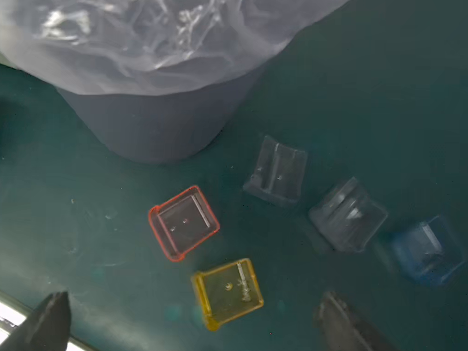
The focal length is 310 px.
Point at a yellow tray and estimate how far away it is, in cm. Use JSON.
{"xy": [227, 290], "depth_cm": 33.4}
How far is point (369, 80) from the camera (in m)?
0.44
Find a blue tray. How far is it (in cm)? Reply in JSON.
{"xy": [428, 248], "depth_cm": 37.3}
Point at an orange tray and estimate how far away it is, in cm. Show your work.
Location: (184, 223)
Edge pixels: (157, 239), (212, 209)
Span in pixels = √((212 − 157)² + (239 − 209)²) = 63 px
Real span ≈ 7.0 cm
Depth = focal length × real span ÷ span in pixels = 310 × 7.0 ÷ 63 = 34.4 cm
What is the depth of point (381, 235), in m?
0.38
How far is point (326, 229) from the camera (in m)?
0.36
